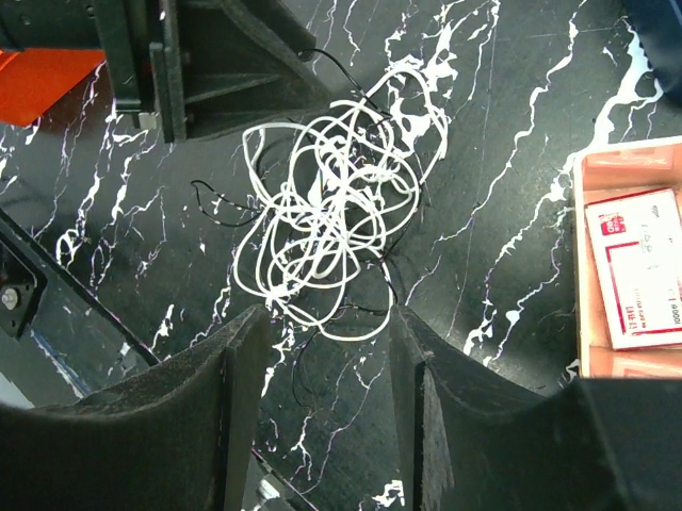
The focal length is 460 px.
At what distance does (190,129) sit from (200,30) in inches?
1.79

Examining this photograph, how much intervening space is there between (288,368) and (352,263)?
0.085 m

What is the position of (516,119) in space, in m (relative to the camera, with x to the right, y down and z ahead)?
(0.095, -0.074, 0.249)

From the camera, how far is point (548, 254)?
0.240m

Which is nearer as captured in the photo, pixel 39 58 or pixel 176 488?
pixel 176 488

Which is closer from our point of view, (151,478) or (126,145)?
(151,478)

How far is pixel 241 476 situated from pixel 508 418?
0.291 feet

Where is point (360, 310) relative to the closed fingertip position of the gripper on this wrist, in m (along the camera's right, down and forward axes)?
(0.017, 0.015, 0.137)

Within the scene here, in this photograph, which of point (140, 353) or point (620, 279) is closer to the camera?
point (620, 279)

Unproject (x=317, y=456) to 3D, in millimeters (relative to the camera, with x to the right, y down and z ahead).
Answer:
(-15, 130, 298)

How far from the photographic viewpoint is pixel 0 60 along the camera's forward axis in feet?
1.178

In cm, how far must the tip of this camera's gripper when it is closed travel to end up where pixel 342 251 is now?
14.5

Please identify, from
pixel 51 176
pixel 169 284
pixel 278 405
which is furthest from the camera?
pixel 51 176

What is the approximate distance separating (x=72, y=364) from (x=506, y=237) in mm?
378

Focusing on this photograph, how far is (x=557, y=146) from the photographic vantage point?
0.240 meters

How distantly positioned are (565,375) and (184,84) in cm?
23.2

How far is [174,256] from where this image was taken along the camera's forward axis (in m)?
0.355

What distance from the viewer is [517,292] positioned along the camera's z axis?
24.7 cm

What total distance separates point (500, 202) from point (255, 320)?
17.3cm

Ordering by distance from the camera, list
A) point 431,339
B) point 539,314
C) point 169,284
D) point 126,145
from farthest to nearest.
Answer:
point 126,145 > point 169,284 > point 539,314 > point 431,339

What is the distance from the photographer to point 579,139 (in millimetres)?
235

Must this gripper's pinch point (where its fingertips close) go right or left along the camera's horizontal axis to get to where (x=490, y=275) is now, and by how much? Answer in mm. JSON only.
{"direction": "right", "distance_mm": 87}

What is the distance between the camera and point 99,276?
391 millimetres

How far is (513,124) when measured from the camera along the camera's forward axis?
0.818ft

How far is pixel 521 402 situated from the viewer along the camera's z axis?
69 millimetres

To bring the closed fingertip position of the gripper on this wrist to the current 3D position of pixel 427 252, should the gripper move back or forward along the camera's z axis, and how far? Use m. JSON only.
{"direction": "forward", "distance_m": 0.120}

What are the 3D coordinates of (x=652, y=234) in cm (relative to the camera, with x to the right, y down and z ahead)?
(14.2, -0.9, 20.6)
